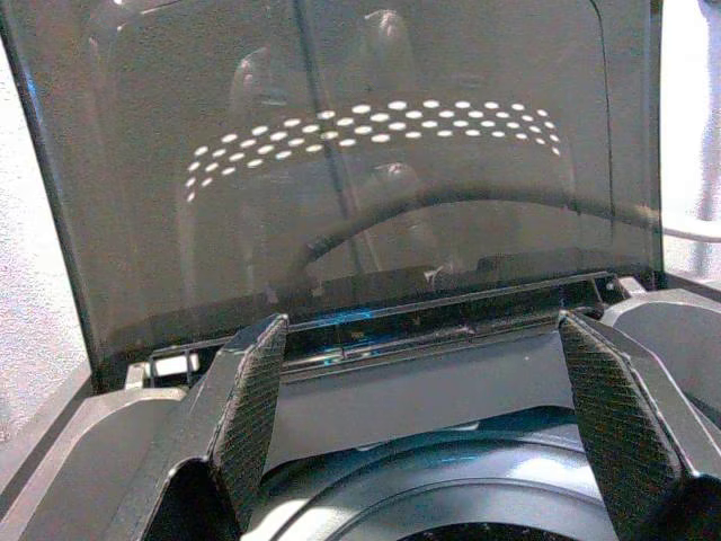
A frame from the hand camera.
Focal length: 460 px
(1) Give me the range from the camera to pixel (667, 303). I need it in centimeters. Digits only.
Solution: 31.4
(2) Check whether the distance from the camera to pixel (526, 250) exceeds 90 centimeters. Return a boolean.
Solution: false
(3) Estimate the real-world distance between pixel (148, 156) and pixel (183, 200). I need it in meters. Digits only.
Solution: 0.034
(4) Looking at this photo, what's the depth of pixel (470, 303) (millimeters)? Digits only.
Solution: 345
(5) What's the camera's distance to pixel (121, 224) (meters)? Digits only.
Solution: 0.295
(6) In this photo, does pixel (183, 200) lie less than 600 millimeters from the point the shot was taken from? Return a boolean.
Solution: true
